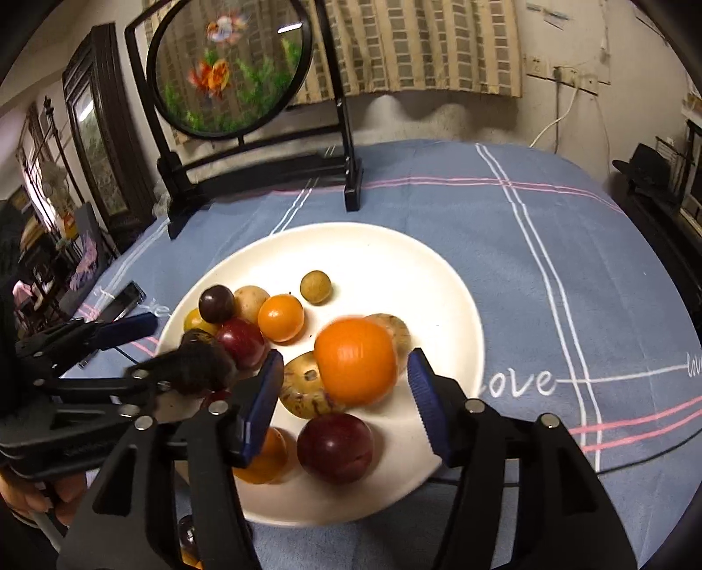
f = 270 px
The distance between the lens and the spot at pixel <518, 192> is 0.291 meters.
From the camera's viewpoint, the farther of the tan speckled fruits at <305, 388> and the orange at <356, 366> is the tan speckled fruits.
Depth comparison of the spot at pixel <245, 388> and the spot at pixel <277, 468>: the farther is the spot at pixel <277, 468>.
